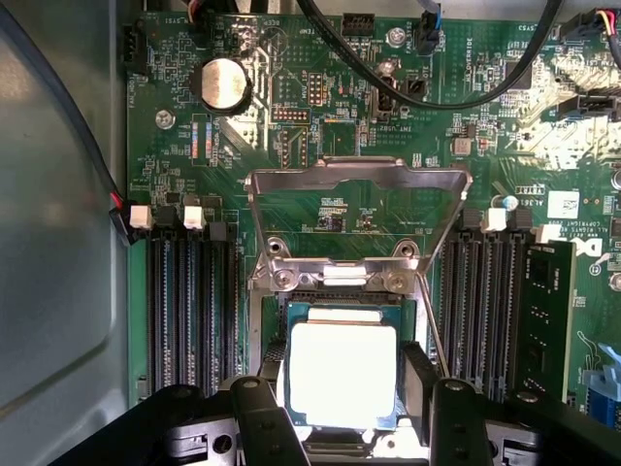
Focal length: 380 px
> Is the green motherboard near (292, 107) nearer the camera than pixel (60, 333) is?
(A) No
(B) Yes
A
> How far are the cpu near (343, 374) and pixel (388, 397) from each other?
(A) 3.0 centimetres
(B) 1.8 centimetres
B
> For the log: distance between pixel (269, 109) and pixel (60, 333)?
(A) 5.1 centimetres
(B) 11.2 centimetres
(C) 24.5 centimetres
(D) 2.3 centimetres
B
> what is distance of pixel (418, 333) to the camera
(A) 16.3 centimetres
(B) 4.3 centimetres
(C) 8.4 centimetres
A
